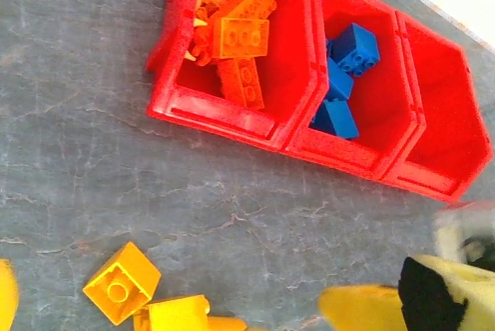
the yellow lego near [122, 286] sideways correction: left by 5.1 centimeters
vertical gripper jog to the yellow lego near [122, 286] in wrist frame: down by 11.9 centimeters
tool tip to the yellow lego near [122, 286] along axis: 10.6 centimeters
